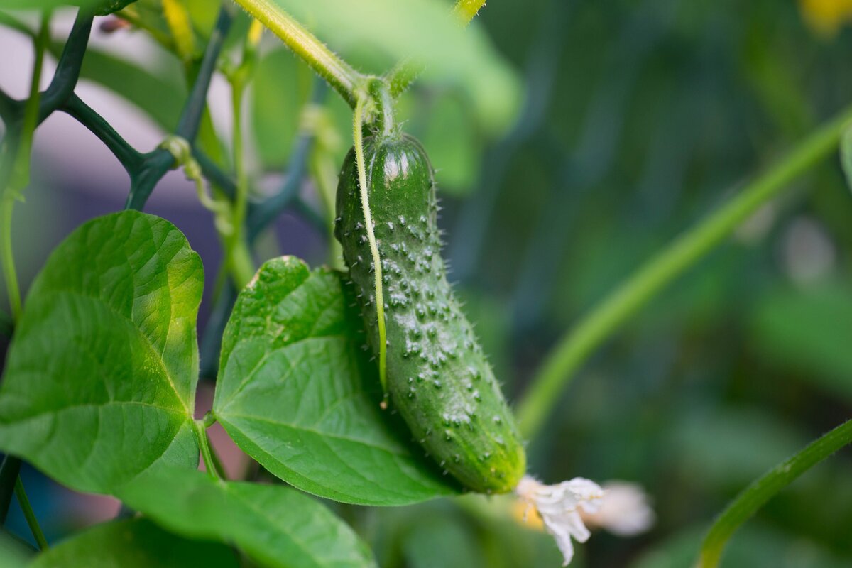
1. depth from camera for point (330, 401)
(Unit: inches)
11.0in
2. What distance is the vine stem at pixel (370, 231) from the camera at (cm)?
26.4cm
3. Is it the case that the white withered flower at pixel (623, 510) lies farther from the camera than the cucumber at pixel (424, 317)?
yes
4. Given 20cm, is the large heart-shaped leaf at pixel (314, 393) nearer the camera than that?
no
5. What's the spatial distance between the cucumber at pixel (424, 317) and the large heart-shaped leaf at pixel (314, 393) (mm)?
32mm
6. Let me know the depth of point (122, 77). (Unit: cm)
35.9cm
